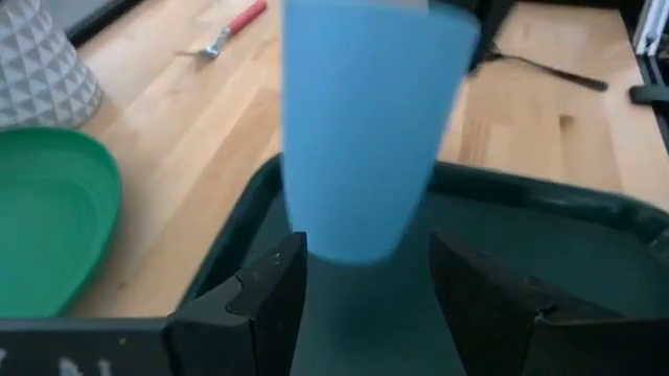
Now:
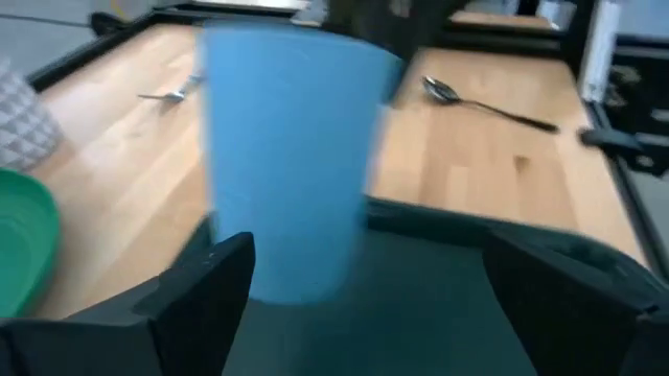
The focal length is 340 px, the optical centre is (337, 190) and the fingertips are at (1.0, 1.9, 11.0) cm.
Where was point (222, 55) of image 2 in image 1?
[301, 26]
